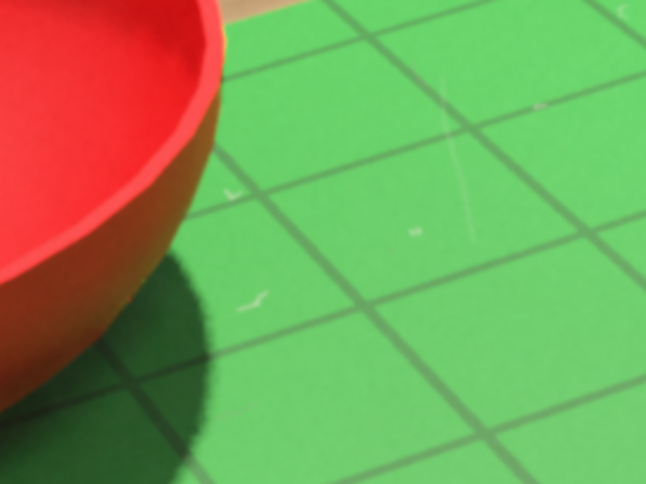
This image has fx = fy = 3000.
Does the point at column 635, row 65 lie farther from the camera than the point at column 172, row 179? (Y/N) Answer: Y
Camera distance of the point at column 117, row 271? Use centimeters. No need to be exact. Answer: 47 cm from the camera.
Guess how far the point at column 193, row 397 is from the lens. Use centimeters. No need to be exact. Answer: 51 cm.
